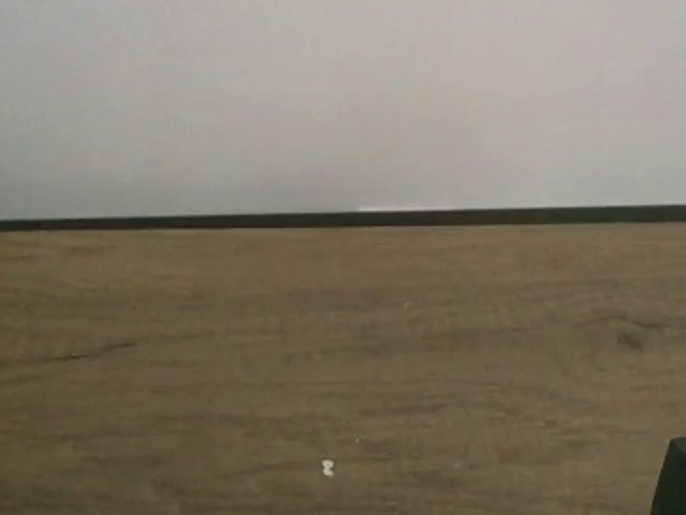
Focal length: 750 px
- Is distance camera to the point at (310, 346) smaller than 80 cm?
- Yes
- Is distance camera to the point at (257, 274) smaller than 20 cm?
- No
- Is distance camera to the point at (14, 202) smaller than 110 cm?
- Yes
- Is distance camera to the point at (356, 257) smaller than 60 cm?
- Yes
